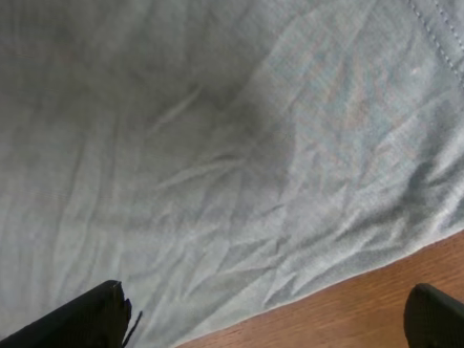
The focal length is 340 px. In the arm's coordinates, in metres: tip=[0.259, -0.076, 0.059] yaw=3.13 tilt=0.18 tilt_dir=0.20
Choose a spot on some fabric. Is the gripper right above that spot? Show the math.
Fabric: at (213, 145)
Where the gripper would land: (293, 186)
Offset right in the picture ≈ -0.035 m
Offset up in the picture ≈ 0.018 m
Picture right, in the arm's axes = (cos(yaw), sin(yaw)) = (cos(3.13), sin(3.13)) = (-1.000, 0.012)
Picture up, in the arm's axes = (-sin(yaw), cos(yaw)) = (-0.012, -1.000)
Move = offset right * picture right + offset up * picture up = -0.035 * (-1.000, 0.012) + 0.018 * (-0.012, -1.000) = (0.035, -0.018) m
New position = tip + move = (0.259, -0.076) + (0.035, -0.018) = (0.294, -0.094) m
Distance to move = sqrt(0.035^2 + (-0.018)^2) = 0.039 m
Lined up (within 0.02 m)? 0.039 >= 0.02, so no
